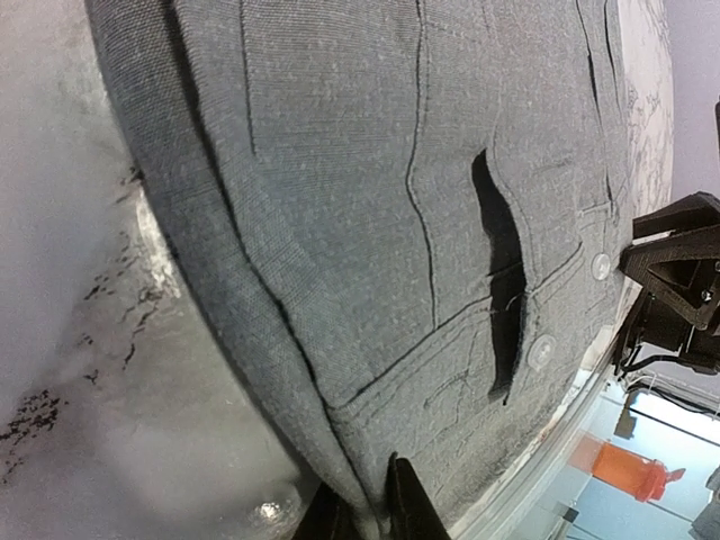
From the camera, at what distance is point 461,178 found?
92 millimetres

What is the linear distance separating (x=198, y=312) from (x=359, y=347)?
0.115 feet

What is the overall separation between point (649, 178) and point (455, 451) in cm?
32.6

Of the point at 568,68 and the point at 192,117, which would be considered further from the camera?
the point at 568,68

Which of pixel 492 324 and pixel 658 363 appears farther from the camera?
pixel 658 363

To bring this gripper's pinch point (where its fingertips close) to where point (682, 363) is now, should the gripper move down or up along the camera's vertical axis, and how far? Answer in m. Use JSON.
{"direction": "down", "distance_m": 0.049}

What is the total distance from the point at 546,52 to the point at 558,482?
410mm

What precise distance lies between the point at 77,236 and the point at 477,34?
0.325ft

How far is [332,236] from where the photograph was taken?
0.07 metres

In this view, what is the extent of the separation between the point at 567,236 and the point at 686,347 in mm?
376

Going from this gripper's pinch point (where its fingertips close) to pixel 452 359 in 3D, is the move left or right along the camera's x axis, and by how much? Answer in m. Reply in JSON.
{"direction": "right", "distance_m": 0.024}

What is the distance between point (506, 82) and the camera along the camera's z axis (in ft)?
0.31

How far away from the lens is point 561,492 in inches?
15.43

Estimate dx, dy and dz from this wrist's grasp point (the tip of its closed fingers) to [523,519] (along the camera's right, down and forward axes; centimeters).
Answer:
(14.4, 17.0, 18.9)

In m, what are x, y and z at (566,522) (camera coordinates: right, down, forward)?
(0.388, 0.476, 0.562)

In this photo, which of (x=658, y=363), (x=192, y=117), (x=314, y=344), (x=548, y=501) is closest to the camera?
(x=192, y=117)

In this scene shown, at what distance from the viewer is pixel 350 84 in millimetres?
66

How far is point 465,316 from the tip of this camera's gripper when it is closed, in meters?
0.05

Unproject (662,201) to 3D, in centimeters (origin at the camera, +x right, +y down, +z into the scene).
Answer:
(37.0, -9.5, 37.0)

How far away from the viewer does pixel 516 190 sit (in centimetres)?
10.3

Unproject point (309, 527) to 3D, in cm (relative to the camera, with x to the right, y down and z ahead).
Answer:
(-1.1, 4.7, 6.1)

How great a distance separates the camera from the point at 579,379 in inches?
9.59

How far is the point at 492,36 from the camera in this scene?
0.09 m

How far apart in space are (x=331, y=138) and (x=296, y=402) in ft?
0.17

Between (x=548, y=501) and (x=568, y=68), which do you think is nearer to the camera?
(x=568, y=68)

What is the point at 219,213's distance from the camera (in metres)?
0.06

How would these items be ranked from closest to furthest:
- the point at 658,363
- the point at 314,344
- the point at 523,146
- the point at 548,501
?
the point at 314,344 < the point at 523,146 < the point at 548,501 < the point at 658,363
